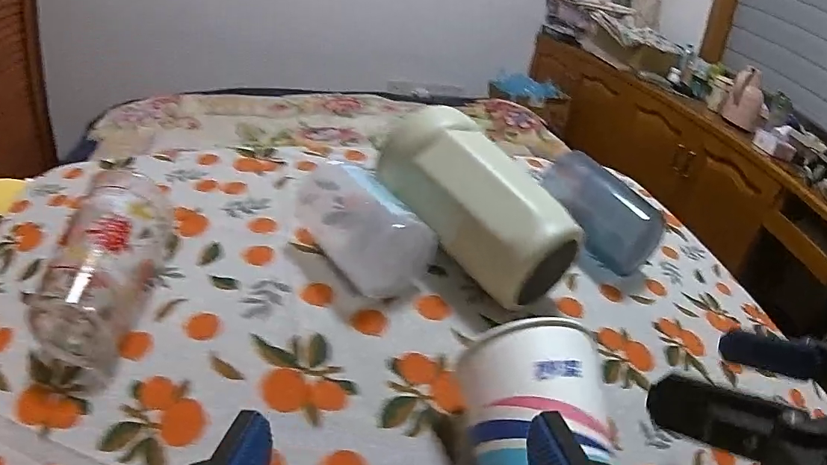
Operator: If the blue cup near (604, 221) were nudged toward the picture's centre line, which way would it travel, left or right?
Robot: left
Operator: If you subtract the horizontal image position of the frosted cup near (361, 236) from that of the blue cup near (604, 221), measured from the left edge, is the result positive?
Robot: yes
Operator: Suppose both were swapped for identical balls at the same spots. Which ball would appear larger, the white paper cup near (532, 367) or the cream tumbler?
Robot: the white paper cup
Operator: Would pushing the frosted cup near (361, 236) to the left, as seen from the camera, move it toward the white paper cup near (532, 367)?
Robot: no
